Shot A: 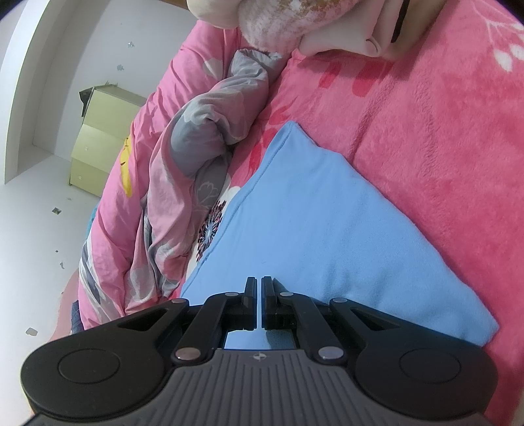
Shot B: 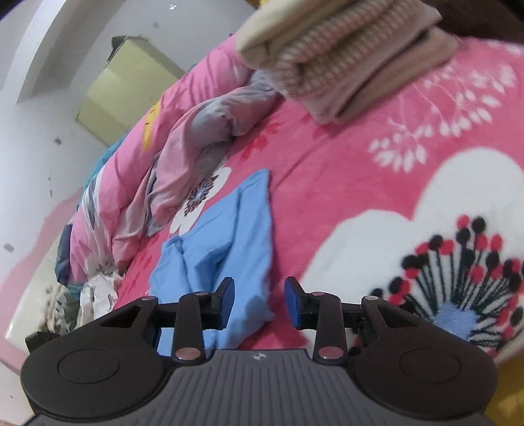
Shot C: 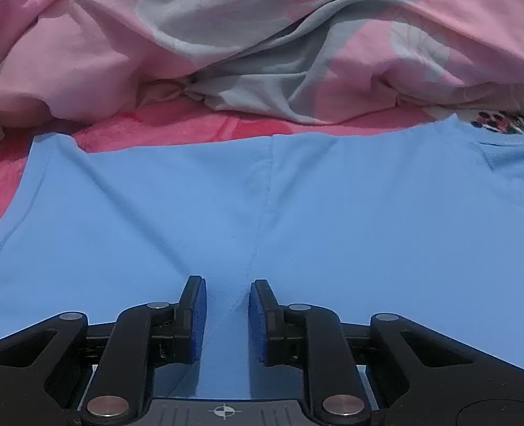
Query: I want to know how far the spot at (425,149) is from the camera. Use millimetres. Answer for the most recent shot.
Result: Looking through the camera, the spot at (425,149) is about 251 mm away.
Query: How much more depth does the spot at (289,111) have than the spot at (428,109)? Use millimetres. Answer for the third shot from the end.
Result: Relative to the spot at (428,109), the spot at (289,111) is further back by 227 mm.
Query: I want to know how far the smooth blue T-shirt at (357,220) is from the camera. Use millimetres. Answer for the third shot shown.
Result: The camera's distance to the smooth blue T-shirt at (357,220) comes out to 201 mm.
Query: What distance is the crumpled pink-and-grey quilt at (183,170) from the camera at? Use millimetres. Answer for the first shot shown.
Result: The depth at the crumpled pink-and-grey quilt at (183,170) is 457 mm.
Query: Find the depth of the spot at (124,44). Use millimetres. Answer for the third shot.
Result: The depth of the spot at (124,44) is 250 mm.
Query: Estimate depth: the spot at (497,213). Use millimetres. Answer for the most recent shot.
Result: Measured from the camera, the spot at (497,213) is 203 mm away.
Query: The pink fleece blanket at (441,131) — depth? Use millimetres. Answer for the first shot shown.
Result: The pink fleece blanket at (441,131) appears at a camera distance of 93 mm.
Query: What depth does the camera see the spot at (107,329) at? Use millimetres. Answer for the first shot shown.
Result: Along the camera's viewing axis, the spot at (107,329) is 63 mm out.
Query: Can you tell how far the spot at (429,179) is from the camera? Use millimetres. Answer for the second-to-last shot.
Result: Relative to the camera, the spot at (429,179) sits at a depth of 157 mm.
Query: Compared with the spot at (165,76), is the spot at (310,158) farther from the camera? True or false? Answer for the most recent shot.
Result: false
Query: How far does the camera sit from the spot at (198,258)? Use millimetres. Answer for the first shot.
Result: Along the camera's viewing axis, the spot at (198,258) is 488 mm out.
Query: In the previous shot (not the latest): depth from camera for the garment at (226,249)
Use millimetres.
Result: The depth at the garment at (226,249) is 289 mm.
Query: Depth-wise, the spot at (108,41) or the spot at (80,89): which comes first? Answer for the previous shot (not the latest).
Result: In the depth comparison of the spot at (108,41) and the spot at (80,89), the closer one is the spot at (108,41).
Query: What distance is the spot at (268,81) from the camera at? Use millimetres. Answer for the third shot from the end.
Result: Seen from the camera, the spot at (268,81) lies at a depth of 433 mm.
